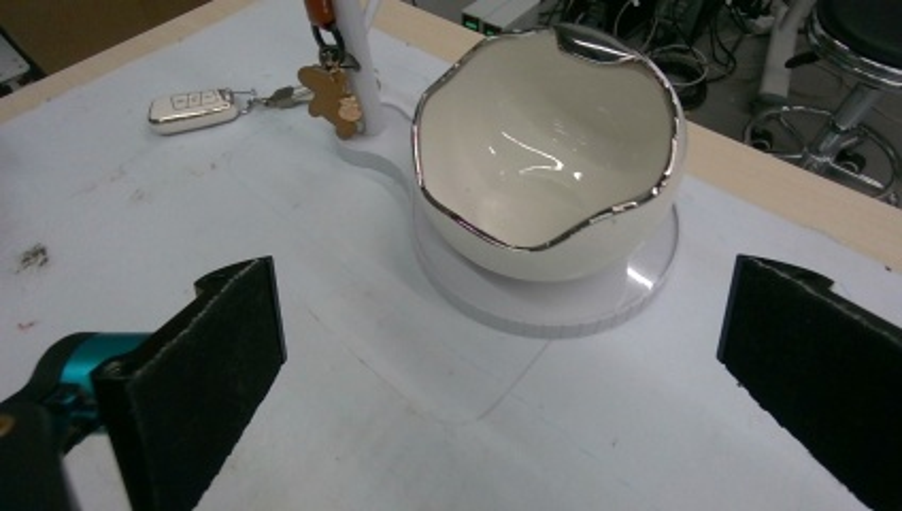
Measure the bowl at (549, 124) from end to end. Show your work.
Physical size ≈ 12.4 cm
Opposite edges: (415, 153), (683, 153)
Size in pixels = 683 - 415 = 268 px
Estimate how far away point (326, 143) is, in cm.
35.9
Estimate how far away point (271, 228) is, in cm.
31.1
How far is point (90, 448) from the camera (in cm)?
23.2
